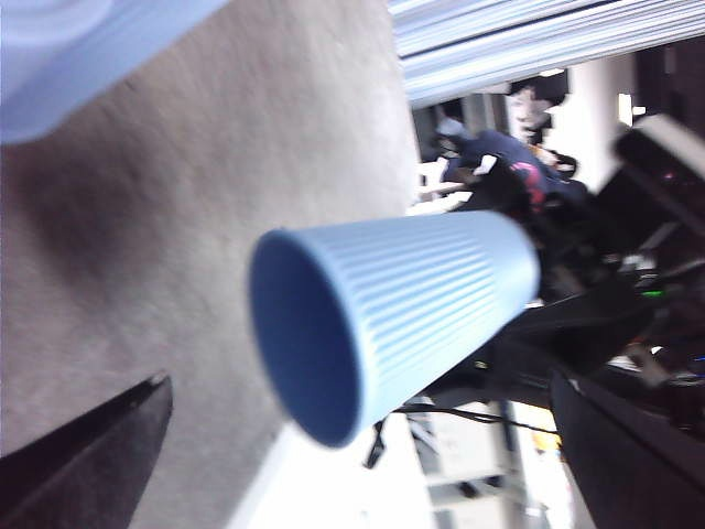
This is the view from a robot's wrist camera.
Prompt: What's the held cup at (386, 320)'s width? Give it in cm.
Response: ~6.2 cm.

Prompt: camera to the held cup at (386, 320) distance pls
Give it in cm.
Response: ~14.1 cm.

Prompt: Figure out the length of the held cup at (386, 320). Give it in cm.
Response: ~10.4 cm.

